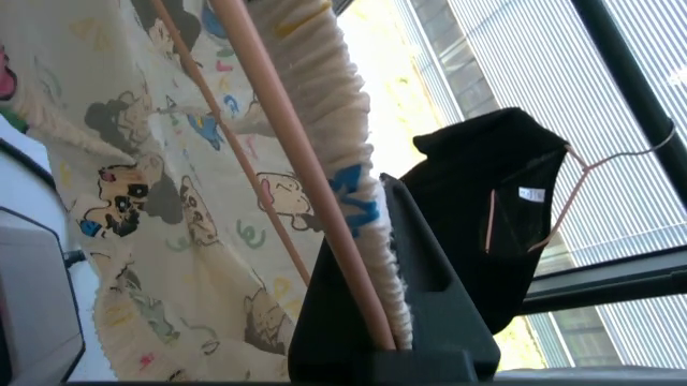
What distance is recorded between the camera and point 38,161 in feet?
2.815

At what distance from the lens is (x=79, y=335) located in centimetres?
66.2

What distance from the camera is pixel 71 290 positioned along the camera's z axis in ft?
2.261
